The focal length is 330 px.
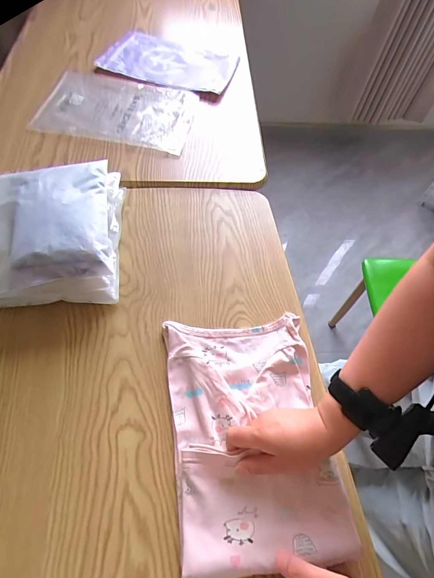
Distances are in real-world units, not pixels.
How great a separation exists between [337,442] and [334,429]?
1.3 cm

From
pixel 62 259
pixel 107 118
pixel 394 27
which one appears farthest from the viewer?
pixel 394 27

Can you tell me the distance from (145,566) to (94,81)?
0.910m

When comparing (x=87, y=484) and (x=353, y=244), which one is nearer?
(x=87, y=484)

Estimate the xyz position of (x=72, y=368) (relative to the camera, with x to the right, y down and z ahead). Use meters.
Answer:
(-0.197, 0.108, 0.455)

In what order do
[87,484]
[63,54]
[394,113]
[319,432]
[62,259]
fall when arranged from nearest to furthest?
1. [319,432]
2. [87,484]
3. [62,259]
4. [63,54]
5. [394,113]

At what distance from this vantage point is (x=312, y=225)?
1593mm

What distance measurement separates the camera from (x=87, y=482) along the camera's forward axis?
0.389 metres

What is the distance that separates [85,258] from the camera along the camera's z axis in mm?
439

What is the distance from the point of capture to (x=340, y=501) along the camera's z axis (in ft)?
1.200

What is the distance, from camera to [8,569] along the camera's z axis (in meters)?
0.350

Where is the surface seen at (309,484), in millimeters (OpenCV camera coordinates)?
(105, 222, 376)

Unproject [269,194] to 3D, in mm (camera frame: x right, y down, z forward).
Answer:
(258, -463, 1623)

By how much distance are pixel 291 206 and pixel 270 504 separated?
144.0 cm

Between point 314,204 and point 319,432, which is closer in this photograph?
point 319,432

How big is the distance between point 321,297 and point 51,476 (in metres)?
1.174

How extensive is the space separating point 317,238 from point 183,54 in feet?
3.245

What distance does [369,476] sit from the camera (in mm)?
630

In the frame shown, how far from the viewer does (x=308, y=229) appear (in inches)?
62.28

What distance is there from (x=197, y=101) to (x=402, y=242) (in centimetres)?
127.7

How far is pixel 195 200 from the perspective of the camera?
623 millimetres

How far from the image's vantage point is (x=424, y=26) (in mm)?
1461
